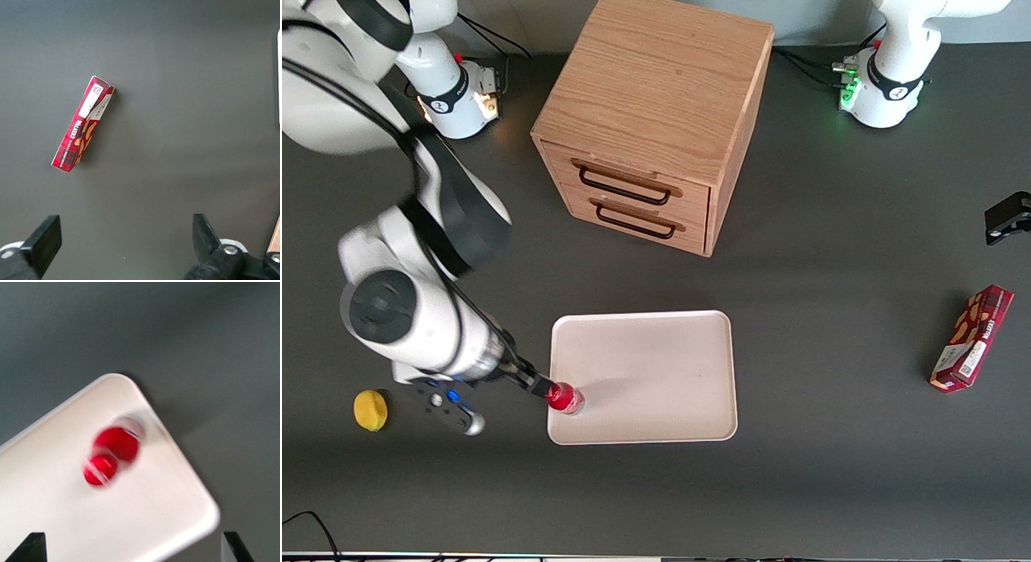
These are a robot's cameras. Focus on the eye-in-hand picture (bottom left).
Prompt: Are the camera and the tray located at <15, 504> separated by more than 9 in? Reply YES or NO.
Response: YES.

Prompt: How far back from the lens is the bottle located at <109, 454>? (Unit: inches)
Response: Depth: 12.3 in.

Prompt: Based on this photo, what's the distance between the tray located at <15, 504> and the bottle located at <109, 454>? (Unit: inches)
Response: Roughly 8.8 in in a straight line.

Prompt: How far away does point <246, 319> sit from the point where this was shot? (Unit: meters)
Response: Approximately 0.395 m.

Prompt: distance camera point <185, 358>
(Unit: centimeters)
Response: 40.6 cm, roughly.

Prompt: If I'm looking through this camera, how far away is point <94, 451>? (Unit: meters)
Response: Around 0.321 m.

